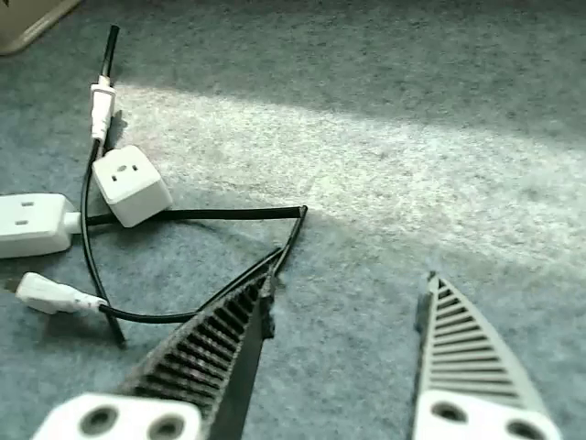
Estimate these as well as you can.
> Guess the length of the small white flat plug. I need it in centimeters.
3.4 centimeters
